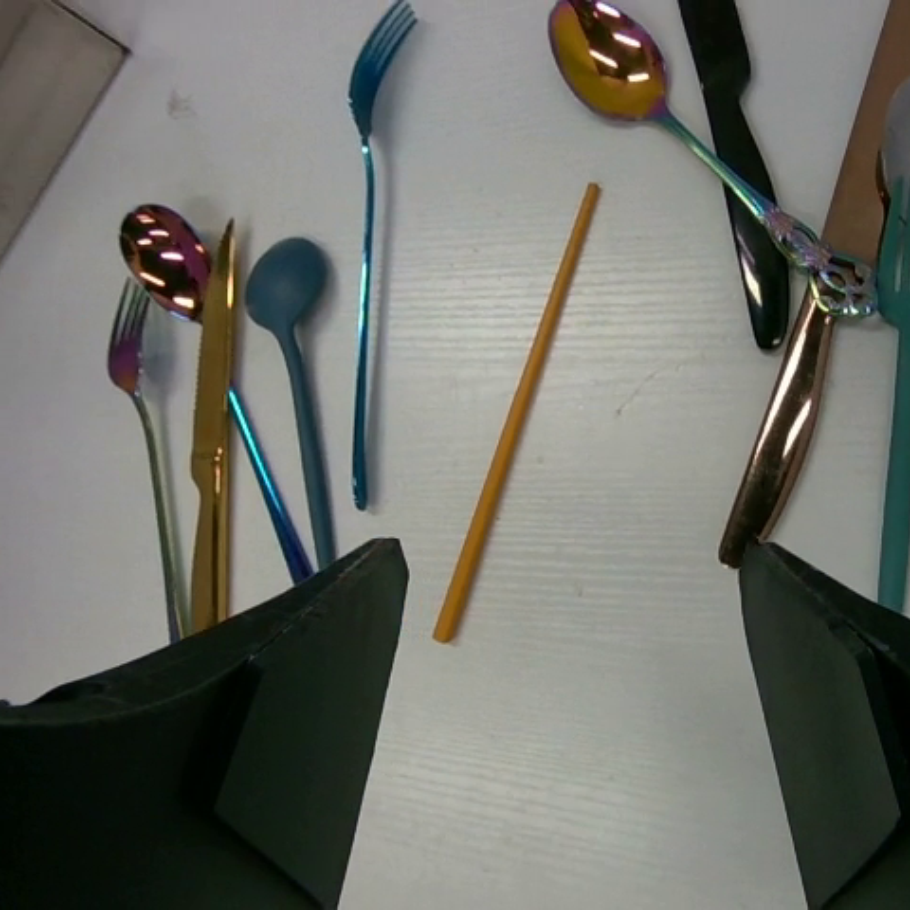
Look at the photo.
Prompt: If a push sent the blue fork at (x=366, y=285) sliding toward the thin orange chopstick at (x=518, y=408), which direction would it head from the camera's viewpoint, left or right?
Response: right

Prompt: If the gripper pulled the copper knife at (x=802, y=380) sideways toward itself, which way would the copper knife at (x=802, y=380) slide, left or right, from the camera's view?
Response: left

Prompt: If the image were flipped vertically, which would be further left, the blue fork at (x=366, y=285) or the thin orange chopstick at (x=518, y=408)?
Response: the blue fork

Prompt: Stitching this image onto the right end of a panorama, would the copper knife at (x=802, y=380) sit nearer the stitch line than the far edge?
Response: no

